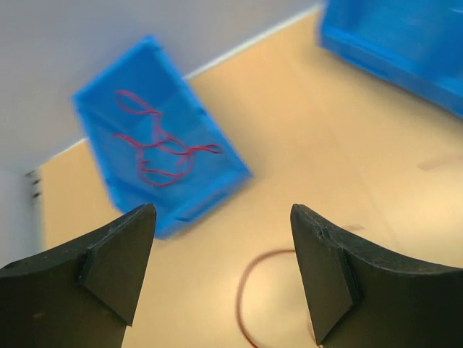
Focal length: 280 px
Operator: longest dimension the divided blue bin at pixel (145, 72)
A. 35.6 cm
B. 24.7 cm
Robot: B
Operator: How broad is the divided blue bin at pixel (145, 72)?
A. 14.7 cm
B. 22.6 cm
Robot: A
